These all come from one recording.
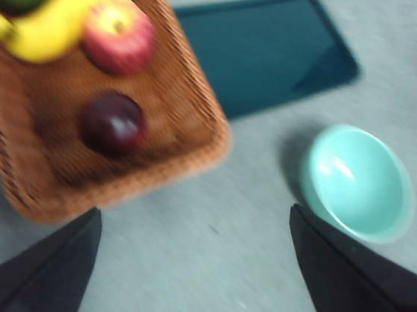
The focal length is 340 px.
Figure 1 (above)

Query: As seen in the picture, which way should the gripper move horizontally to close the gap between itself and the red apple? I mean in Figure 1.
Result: left
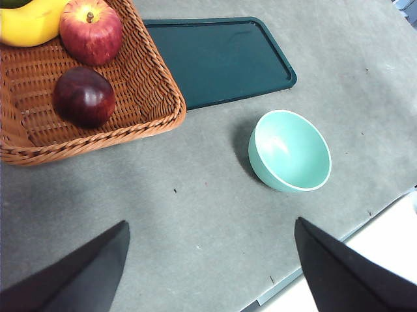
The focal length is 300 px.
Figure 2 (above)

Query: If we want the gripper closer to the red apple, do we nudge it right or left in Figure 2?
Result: left
